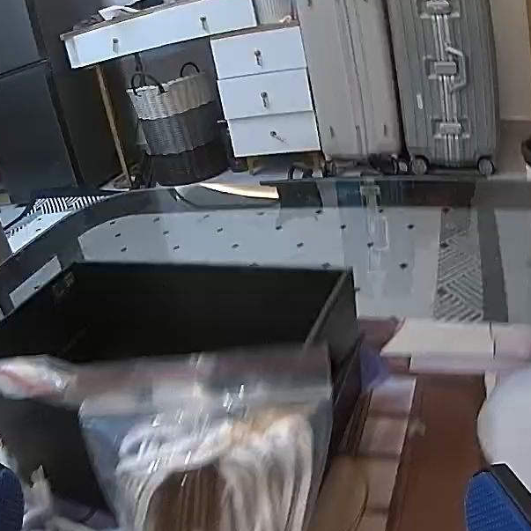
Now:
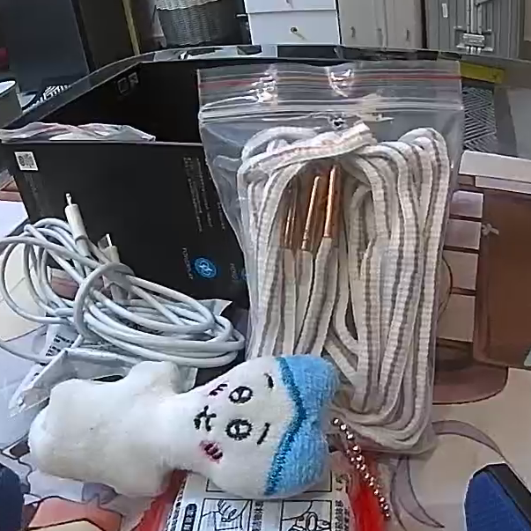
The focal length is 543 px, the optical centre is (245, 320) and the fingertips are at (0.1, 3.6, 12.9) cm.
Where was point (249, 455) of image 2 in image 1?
out of view
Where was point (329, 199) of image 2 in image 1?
[197, 497]
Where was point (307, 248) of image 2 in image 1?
out of view
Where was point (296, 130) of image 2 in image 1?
[166, 429]
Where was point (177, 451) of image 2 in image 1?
out of view
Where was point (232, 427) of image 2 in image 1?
out of view
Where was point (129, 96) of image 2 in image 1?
[66, 299]
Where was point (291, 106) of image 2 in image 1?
[163, 401]
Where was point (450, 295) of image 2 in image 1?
[362, 516]
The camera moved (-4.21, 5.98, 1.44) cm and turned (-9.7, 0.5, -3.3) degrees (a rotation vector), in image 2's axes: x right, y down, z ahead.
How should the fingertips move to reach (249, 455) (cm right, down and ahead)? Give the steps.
Same point in image 1: out of view, so can't triangulate
Depth by eye: about 12.7 cm
Right of the camera = (x - centre x) * depth / focal length = (249 - 245) * 12.7 / 543 = 0.1 cm
Down from the camera = (y - centre y) * depth / focal length = (455 - 320) * 12.7 / 543 = 3.2 cm
From the fingertips = (right, down, depth) - fingertips = (0.1, 3.2, 12.7) - (0.1, 3.6, 12.9) = (0.0, -0.4, -0.2) cm
If I closed now, would that point be between the fingertips? yes
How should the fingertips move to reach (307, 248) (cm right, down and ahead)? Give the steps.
Same point in image 1: out of view, so can't triangulate
Depth by eye: about 15.1 cm
Right of the camera = (x - centre x) * depth / focal length = (307 - 245) * 15.1 / 543 = 1.7 cm
Down from the camera = (y - centre y) * depth / focal length = (248 - 320) * 15.1 / 543 = -2.0 cm
From the fingertips = (right, down, depth) - fingertips = (1.7, -2.0, 15.1) - (0.1, 3.6, 12.9) = (1.6, -5.6, 2.2) cm
If I closed now, would that point be between the fingertips? no
